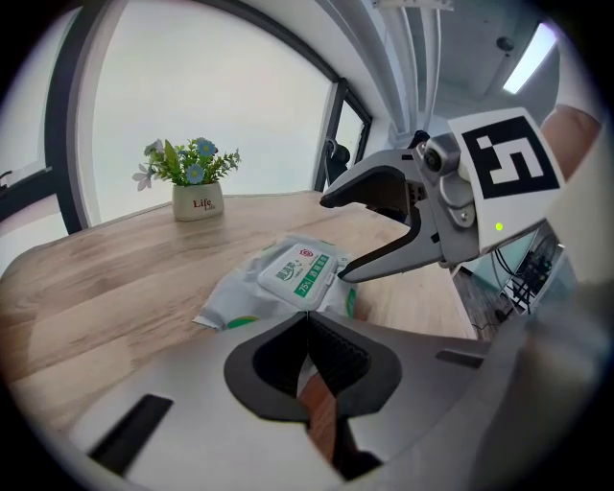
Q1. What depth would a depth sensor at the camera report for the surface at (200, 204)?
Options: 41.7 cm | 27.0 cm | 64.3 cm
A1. 27.0 cm

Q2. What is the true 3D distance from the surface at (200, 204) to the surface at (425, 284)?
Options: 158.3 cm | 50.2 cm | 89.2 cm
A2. 50.2 cm

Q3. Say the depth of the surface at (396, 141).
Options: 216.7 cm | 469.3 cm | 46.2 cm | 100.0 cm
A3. 216.7 cm

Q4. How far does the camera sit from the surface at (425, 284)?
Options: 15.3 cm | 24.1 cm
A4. 24.1 cm

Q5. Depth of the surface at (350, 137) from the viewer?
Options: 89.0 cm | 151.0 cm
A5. 151.0 cm

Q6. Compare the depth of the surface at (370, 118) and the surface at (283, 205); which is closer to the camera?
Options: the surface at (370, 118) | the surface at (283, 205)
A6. the surface at (283, 205)

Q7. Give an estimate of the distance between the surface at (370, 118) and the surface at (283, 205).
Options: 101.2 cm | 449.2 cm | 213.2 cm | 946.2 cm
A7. 213.2 cm

